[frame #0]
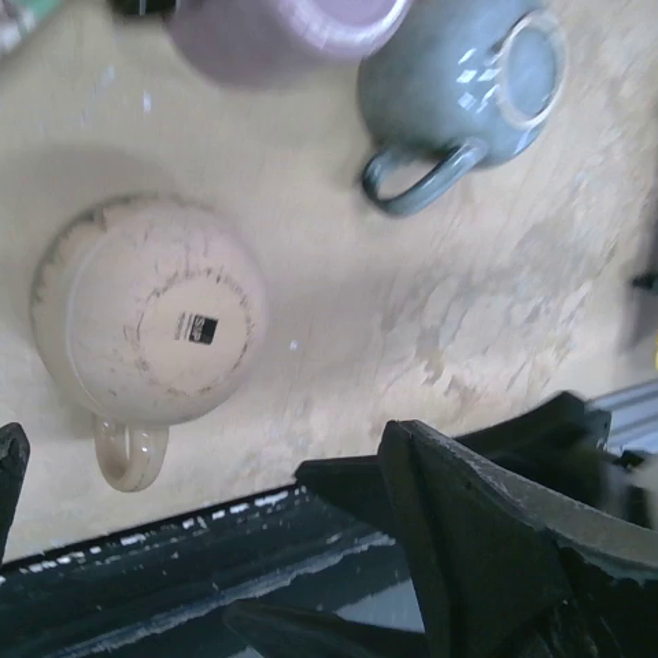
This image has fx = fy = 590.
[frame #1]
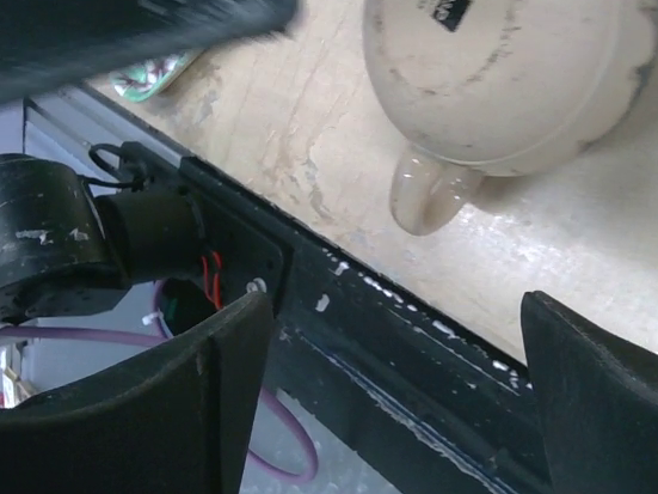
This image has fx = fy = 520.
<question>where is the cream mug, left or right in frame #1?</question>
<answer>right</answer>
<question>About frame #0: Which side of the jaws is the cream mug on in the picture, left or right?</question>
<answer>left</answer>
